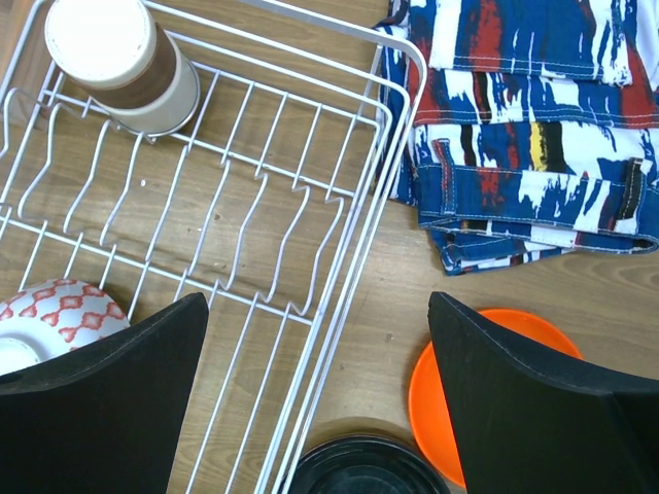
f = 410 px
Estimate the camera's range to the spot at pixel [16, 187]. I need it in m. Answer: 0.349
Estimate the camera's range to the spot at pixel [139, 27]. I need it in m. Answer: 0.238
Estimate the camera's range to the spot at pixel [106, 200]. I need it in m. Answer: 0.349
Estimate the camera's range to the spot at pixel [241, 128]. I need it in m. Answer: 0.352
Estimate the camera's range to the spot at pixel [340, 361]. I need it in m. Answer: 0.344
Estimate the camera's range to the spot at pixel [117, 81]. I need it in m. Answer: 0.241
